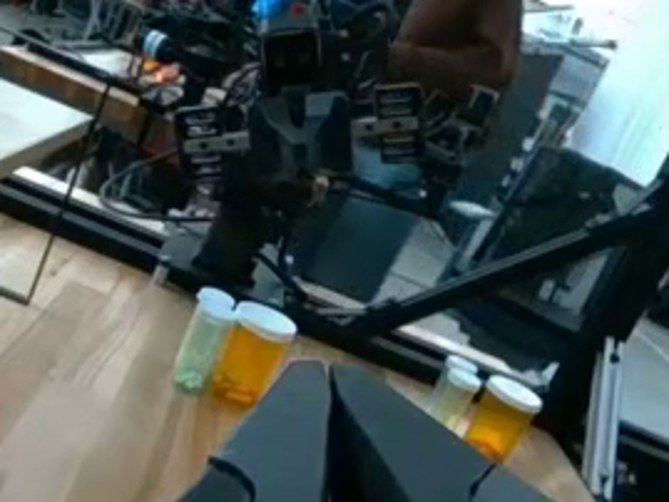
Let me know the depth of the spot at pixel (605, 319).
78.0 centimeters
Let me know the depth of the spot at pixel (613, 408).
76.2 centimeters
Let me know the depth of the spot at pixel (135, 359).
56.6 centimeters
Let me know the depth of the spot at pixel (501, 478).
7.2 centimeters
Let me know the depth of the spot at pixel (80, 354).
53.9 centimeters
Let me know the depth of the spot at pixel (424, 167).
58.5 centimeters
